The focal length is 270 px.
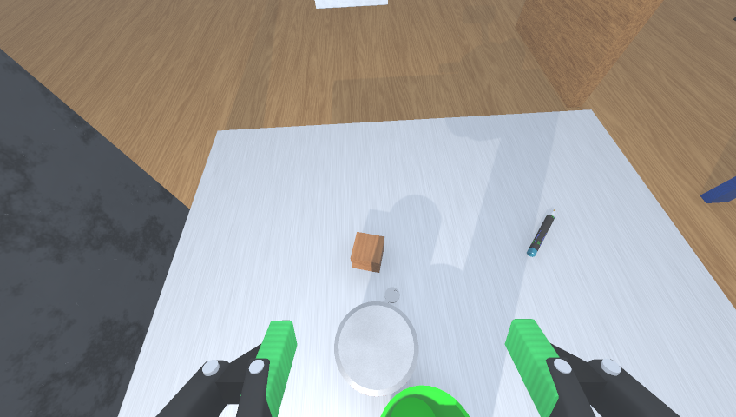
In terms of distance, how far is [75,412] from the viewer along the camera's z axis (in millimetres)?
450

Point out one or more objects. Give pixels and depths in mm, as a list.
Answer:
- pen (541, 234): 367 mm
- can (376, 348): 203 mm
- key (391, 295): 338 mm
- block (367, 252): 334 mm

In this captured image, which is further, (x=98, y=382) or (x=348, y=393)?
(x=98, y=382)

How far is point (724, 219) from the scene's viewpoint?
1.12 meters

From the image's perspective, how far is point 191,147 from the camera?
1438 millimetres

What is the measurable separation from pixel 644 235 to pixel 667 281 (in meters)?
0.06

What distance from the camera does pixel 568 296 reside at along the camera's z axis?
33.4cm

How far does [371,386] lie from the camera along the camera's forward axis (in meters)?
0.19

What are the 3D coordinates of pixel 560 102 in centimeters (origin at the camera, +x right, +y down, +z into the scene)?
(110.4, -60.6, 152.8)

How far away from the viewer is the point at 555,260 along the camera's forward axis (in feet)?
1.18

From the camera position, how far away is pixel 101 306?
1.645ft

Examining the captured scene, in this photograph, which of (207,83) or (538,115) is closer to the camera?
(538,115)

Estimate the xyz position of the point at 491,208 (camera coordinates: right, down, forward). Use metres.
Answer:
(0.188, -0.001, 0.404)

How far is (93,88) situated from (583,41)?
293.3 cm

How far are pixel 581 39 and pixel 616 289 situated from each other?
162.8 centimetres

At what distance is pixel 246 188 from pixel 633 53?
2.55m

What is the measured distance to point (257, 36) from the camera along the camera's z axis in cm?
201.7

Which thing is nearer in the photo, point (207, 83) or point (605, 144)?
point (605, 144)
